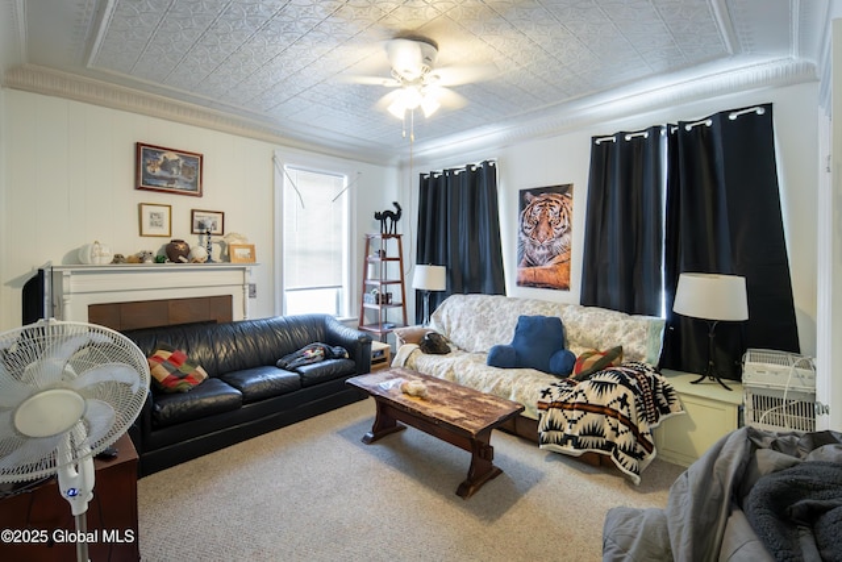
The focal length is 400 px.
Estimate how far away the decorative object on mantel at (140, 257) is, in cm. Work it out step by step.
Edge pixels: (125, 257), (154, 256)
Real size ~ 24.7 cm
Size in pixels = sqrt((154 - 125)**2 + (257 - 256)**2) = 29 px
Distance = focal length * real size / size in pixels = 400 * 24.7 / 29 = 340.7 cm
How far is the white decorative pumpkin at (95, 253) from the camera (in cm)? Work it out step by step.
Edge pixels: (77, 254), (113, 254)
Real size ~ 27.9 cm
Size in pixels = 113 - 77 = 36 px
Distance = focal length * real size / size in pixels = 400 * 27.9 / 36 = 310.0 cm
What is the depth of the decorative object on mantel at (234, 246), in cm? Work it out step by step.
Edge pixels: (221, 247), (252, 247)
Real size ~ 30.3 cm
Size in pixels = 252 - 221 = 31 px
Distance = focal length * real size / size in pixels = 400 * 30.3 / 31 = 391.0 cm
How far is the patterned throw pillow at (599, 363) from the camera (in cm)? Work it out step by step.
Edge pixels: (572, 371), (623, 351)
Real size ~ 42.1 cm
Size in pixels = sqrt((623 - 572)**2 + (371 - 351)**2) = 55 px
Distance = focal length * real size / size in pixels = 400 * 42.1 / 55 = 306.2 cm
